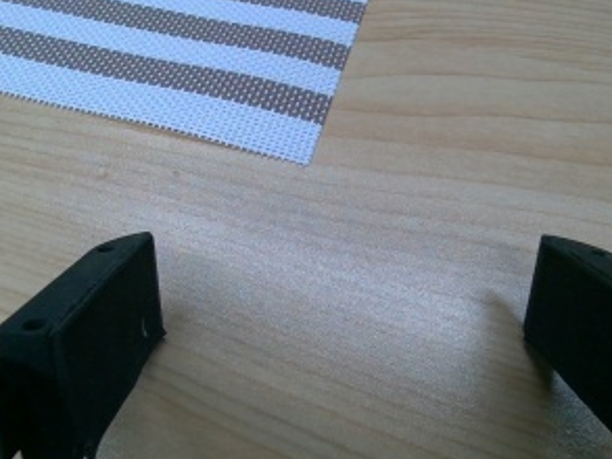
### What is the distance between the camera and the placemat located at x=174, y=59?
14.1 centimeters

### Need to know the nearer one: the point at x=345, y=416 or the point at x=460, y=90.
The point at x=345, y=416

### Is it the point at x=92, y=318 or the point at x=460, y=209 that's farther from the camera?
The point at x=460, y=209

